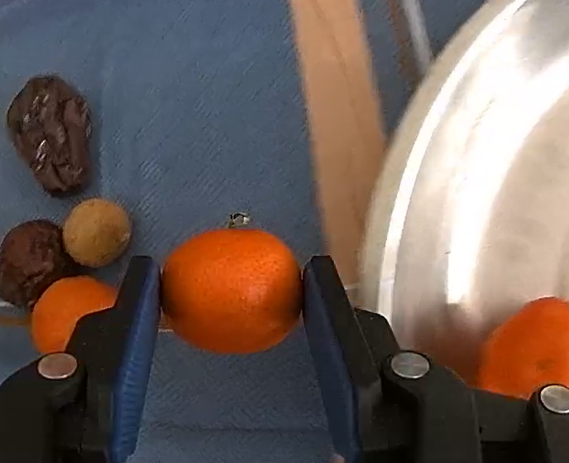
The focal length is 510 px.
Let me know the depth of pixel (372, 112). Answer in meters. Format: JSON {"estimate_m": 0.171}
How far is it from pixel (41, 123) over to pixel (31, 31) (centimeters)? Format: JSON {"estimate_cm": 8.5}
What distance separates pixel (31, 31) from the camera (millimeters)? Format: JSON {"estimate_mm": 234}
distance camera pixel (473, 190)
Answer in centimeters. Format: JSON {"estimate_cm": 15.2}
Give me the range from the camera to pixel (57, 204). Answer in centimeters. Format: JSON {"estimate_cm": 20.7}
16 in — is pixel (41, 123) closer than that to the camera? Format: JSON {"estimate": true}
